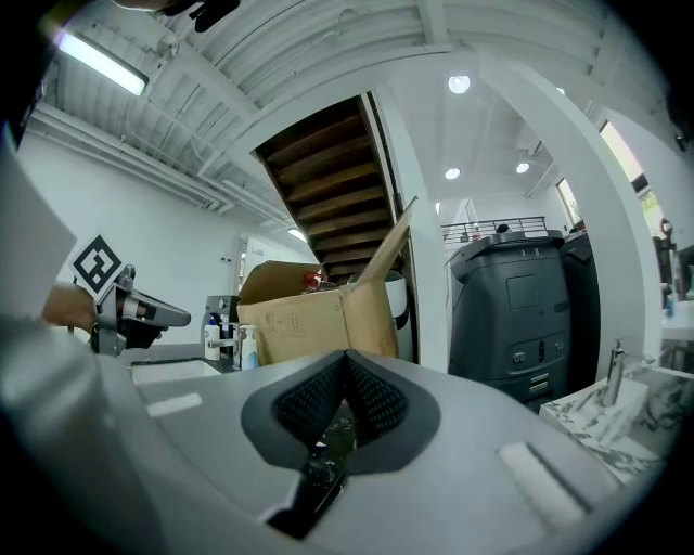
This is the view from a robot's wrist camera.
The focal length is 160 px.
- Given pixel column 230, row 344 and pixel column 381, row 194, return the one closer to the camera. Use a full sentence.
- Between pixel column 230, row 344 and pixel column 381, row 194, the one more in the foreground is pixel column 230, row 344.
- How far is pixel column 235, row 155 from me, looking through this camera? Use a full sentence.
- Pixel column 235, row 155 has a depth from the camera of 1.34 m.
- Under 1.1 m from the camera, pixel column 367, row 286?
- Yep.
